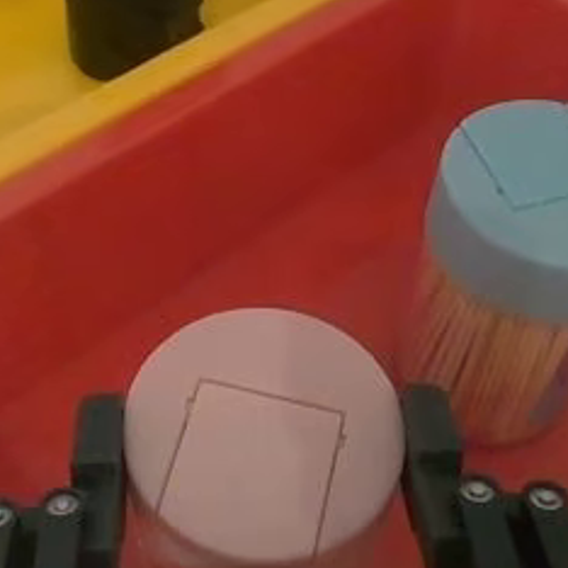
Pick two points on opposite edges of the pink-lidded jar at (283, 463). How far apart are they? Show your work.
True size: about 4.7 cm
Opposite edges: (130, 472), (401, 457)
Size in the image = sqrt((401 - 130)^2 + (472 - 457)^2) = 271 px
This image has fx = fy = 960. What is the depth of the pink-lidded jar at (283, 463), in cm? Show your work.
Distance = focal length * true size / size in the image = 960 * 4.7 / 271 = 16.6 cm
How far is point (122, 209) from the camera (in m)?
0.243
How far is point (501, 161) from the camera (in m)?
0.209
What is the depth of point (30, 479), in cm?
24.5
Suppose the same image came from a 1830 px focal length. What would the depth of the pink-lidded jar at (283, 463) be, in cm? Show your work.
Distance = focal length * true size / size in the image = 1830 * 4.7 / 271 = 31.7 cm
